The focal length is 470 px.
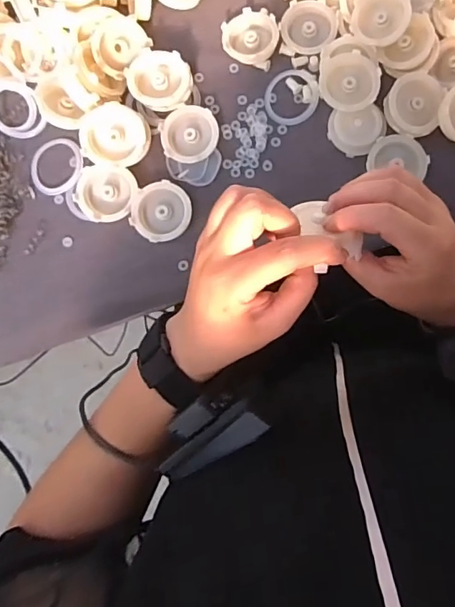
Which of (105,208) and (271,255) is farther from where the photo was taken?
(105,208)

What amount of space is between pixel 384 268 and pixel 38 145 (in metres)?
0.371

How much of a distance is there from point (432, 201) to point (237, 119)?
0.241m

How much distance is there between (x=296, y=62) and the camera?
0.422 m

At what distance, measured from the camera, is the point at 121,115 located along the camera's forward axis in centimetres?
42.3

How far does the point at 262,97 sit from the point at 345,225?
23.4cm

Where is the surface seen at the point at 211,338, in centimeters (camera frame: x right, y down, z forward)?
(-0.7, 1.7, 28.5)

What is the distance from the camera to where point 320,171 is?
432 millimetres

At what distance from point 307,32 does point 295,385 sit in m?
0.327

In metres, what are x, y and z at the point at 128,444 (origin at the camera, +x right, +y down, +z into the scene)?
(-0.059, 0.086, 0.343)

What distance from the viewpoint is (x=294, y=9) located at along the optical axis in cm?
40.9

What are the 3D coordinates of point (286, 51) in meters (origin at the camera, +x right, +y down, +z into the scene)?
(0.056, -0.244, 0.420)

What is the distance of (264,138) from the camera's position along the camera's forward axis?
43.4 cm

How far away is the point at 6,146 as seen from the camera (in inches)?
18.98

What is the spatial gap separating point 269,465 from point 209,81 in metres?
0.349

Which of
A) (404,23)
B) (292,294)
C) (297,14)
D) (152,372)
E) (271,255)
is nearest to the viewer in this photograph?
(271,255)

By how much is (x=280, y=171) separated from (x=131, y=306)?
192 mm

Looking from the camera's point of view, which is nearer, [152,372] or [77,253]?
[152,372]

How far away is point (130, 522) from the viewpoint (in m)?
0.338

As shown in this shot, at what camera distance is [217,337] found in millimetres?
282

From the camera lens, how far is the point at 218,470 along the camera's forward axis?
0.391 m

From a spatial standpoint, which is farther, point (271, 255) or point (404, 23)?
point (404, 23)

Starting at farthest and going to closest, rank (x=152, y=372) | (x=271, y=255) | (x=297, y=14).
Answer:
(x=297, y=14) → (x=152, y=372) → (x=271, y=255)
